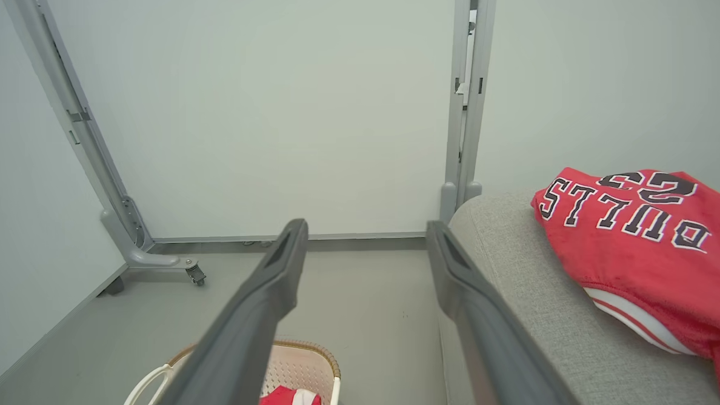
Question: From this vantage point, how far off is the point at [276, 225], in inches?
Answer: 35.7 inches

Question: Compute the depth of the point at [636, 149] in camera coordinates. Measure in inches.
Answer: 28.7 inches

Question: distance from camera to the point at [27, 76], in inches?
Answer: 23.3 inches

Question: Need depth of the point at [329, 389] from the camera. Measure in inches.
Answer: 18.0 inches

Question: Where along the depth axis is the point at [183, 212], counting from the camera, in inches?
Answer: 35.8 inches

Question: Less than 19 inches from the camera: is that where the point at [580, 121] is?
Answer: no

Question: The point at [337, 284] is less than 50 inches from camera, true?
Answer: yes

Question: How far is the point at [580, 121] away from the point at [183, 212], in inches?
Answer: 44.0 inches

